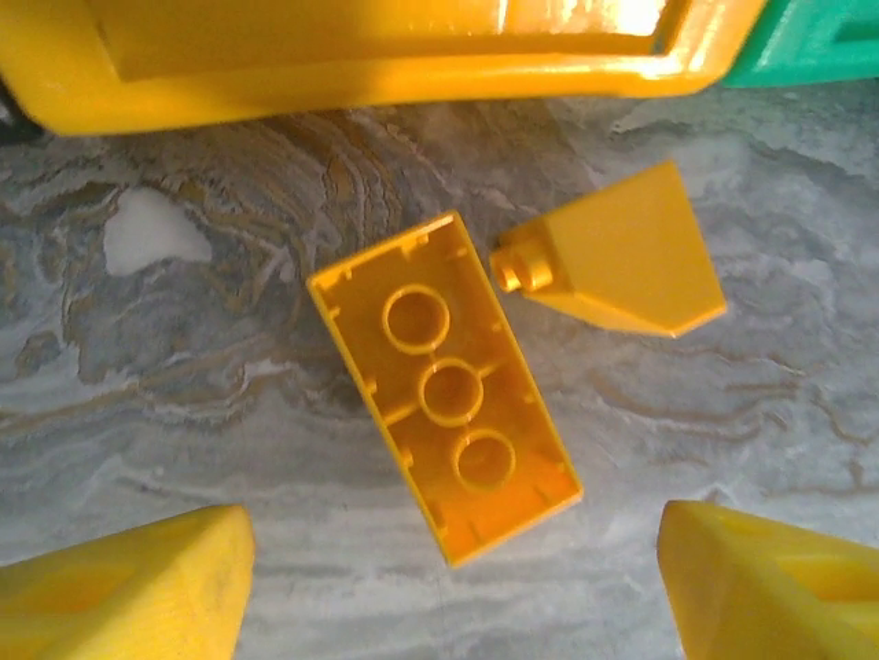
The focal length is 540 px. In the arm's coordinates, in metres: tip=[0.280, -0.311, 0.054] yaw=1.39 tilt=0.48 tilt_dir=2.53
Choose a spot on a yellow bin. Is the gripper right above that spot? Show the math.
Yellow bin: at (344, 76)
Spot straight below the gripper: (436, 502)
Gap right in the image ≈ -0.018 m
Gap up in the image ≈ 0.076 m
Image right, in the arm's axes = (cos(yaw), sin(yaw)) = (cos(1.39), sin(1.39)) = (0.180, 0.984)
Image up, in the arm's axes = (-sin(yaw), cos(yaw)) = (-0.984, 0.180)
Move = gap right × image right + gap up × image up = -0.018 × (0.180, 0.984) + 0.076 × (-0.984, 0.180) = (-0.078, -0.004) m
Target = tip + move = (0.280, -0.311) + (-0.078, -0.004) = (0.202, -0.315) m
Distance to move = √((-0.078)² + (-0.004)²) = 0.078 m
Lined up (within 0.02 m)? 0.078 ≥ 0.02, so no
